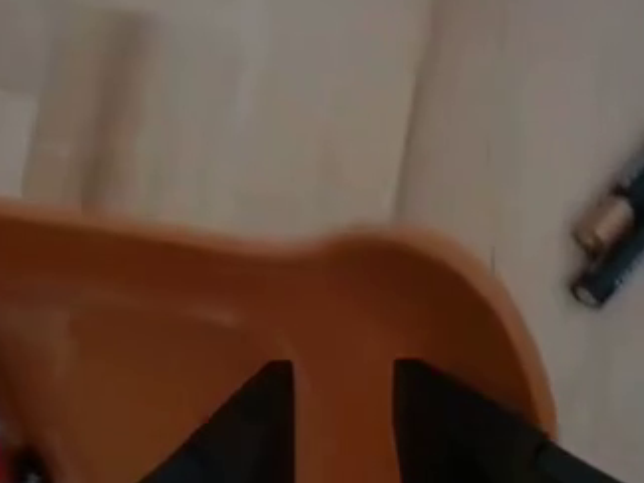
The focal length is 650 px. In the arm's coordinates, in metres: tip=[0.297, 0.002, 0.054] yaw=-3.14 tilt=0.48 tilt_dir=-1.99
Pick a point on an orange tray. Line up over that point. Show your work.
Orange tray: pixel (293, 315)
Going straight down, the gripper lands at: (271, 372)
Gap right in the picture ≈ 0.002 m
Gap up in the picture ≈ 0.014 m
Picture right, in the arm's axes = (cos(yaw), sin(yaw)) = (cos(-3.14), sin(-3.14)) = (-1.000, -0.002)
Picture up, in the arm's axes = (-sin(yaw), cos(yaw)) = (0.002, -1.000)
Move = gap right · picture right + gap up · picture up = 0.002 · (-1.000, -0.002) + 0.014 · (0.002, -1.000) = (-0.002, -0.014) m
Target = tip + move = (0.297, 0.002) + (-0.002, -0.014) = (0.295, -0.012) m
Length of the move = √((-0.002)² + (-0.014)²) = 0.014 m
Lined up before moving (within 0.02 m)? 0.014 < 0.02, so yes
